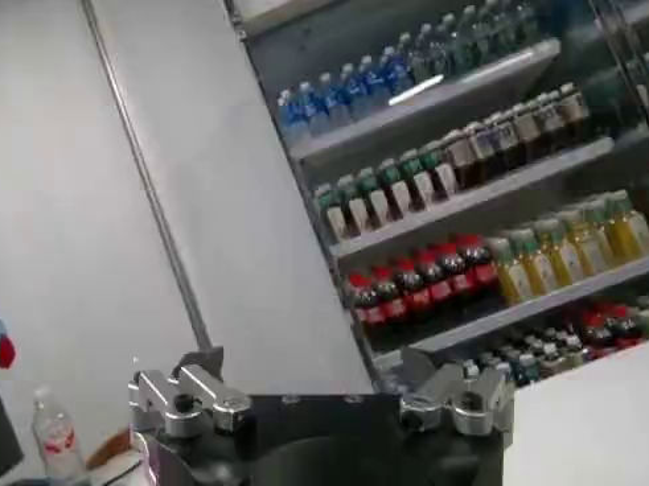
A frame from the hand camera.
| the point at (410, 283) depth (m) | 1.34 |
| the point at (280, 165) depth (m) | 1.92 |
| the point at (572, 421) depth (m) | 0.46 |
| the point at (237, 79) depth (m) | 1.97 |
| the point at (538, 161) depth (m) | 1.41 |
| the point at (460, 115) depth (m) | 1.65 |
